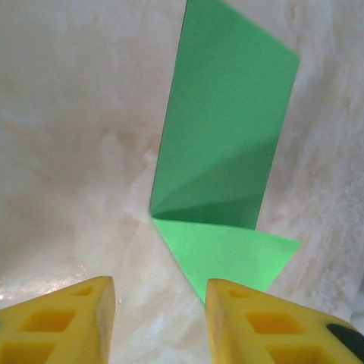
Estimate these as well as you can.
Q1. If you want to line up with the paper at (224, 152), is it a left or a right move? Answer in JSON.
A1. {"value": "right"}

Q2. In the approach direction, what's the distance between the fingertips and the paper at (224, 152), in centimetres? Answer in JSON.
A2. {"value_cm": 8.7}

